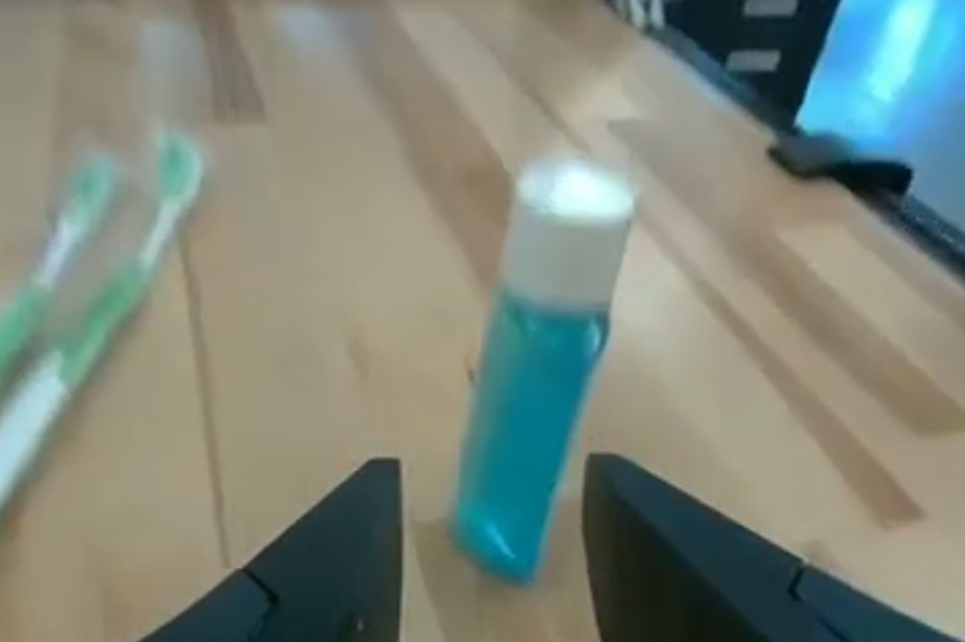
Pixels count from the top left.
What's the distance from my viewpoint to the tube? 6.6in
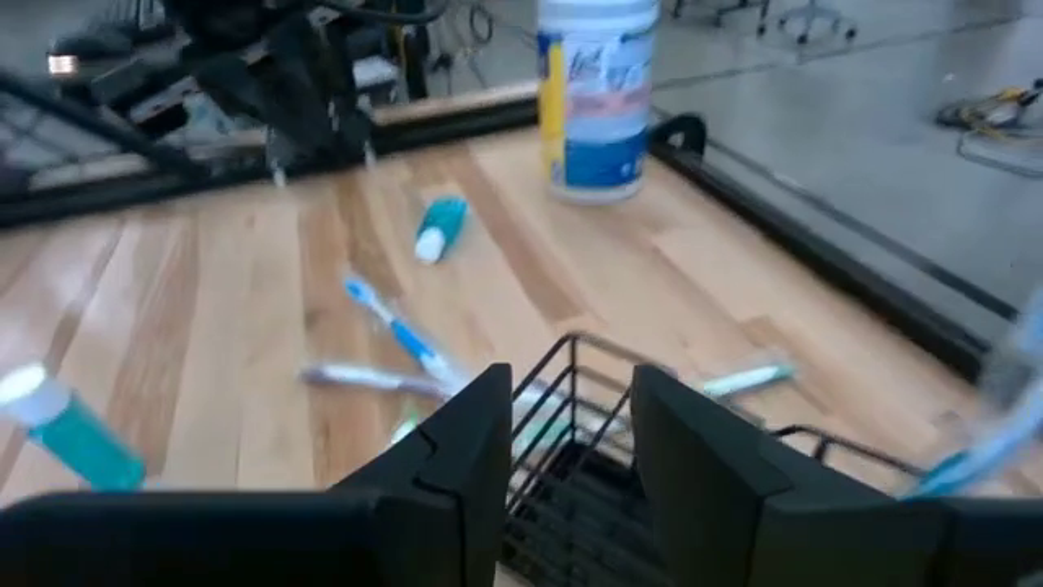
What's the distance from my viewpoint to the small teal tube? 19.5in
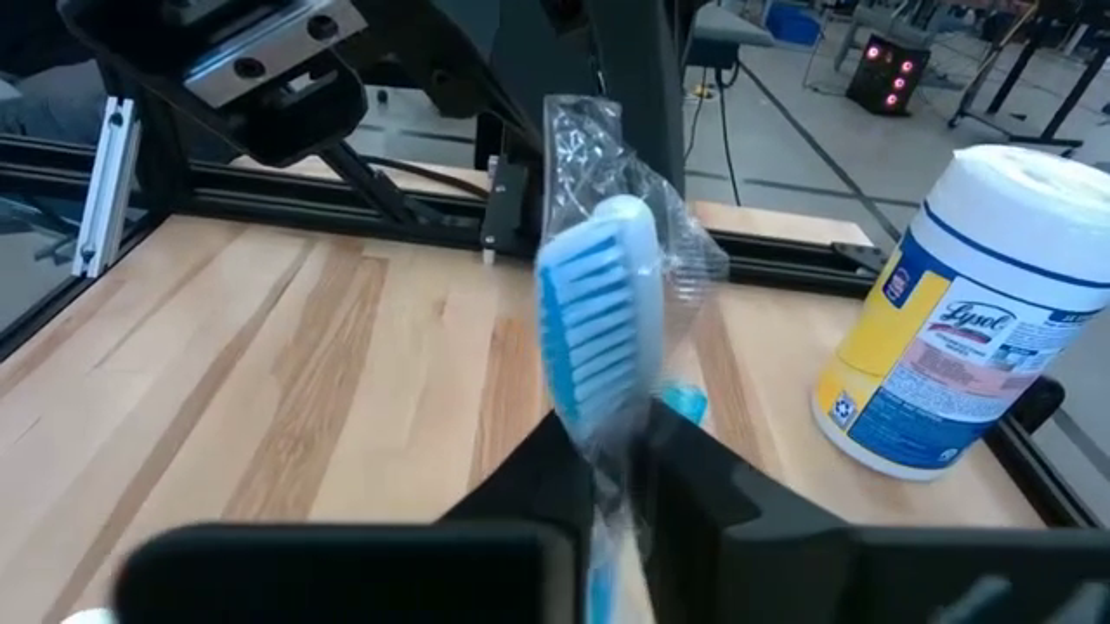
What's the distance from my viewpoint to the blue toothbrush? 3.1in
